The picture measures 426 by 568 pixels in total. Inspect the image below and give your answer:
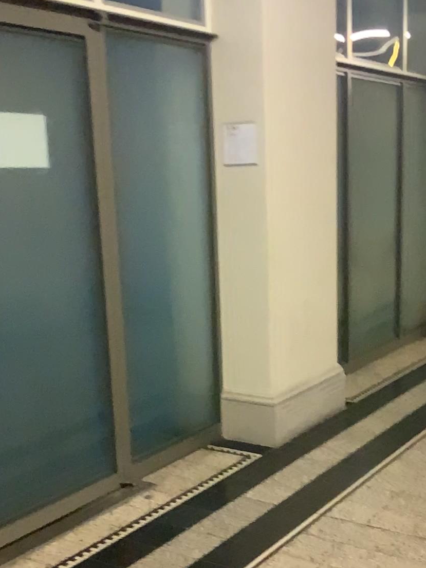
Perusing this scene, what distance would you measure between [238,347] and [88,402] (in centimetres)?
102

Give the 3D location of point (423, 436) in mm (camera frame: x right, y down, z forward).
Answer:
(1159, 840, 4437)

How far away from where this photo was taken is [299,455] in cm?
428

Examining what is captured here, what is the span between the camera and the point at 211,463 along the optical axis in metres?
4.20

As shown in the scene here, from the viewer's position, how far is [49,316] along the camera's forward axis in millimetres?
3589

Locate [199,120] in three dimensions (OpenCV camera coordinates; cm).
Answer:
(-7, -88, 451)

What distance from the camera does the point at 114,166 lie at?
12.4 feet

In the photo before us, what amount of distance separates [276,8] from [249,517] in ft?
8.66

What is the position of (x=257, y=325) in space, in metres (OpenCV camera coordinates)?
(0.24, 0.22, 4.48)

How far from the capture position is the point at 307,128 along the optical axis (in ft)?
15.4

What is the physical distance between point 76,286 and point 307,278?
1589 millimetres

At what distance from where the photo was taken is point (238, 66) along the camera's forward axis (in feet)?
14.1

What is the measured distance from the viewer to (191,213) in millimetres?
4576

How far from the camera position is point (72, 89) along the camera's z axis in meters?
3.66

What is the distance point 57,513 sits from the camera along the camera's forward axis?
363 cm
